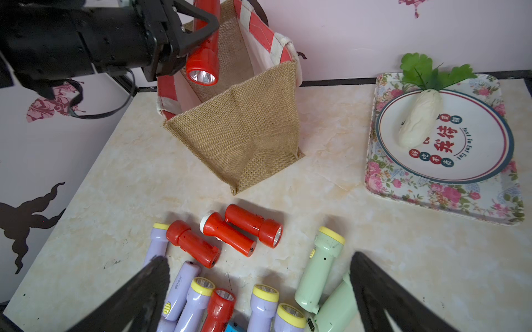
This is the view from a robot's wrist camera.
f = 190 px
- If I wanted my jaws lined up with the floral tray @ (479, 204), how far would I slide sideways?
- That's 36.9 cm right.
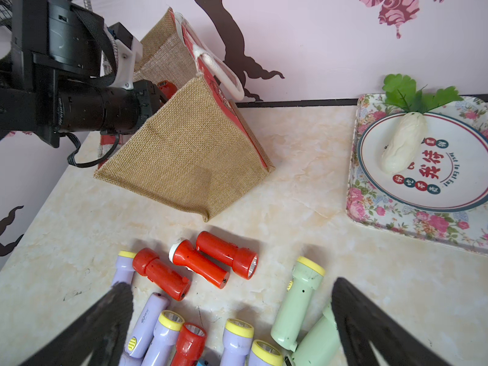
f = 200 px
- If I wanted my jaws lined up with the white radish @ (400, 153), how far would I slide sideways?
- That's 29.7 cm right.
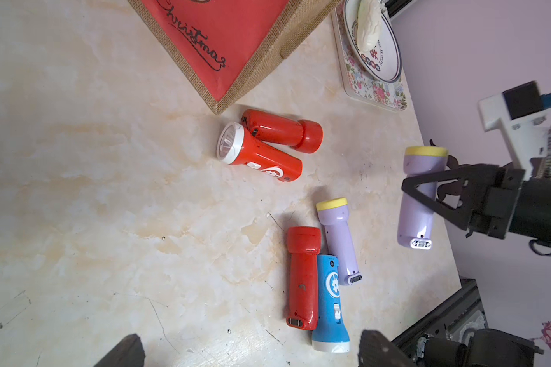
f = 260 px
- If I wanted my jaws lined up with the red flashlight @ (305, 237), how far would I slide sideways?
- That's 7.2 cm right.
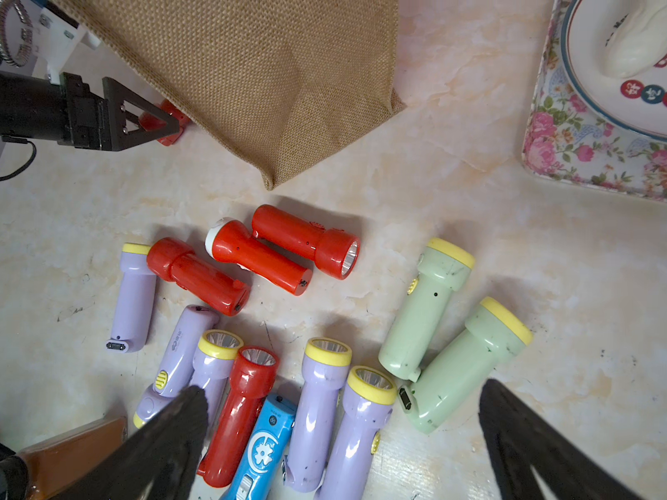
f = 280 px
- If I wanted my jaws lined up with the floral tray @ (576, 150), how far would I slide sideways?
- That's 22.9 cm right.
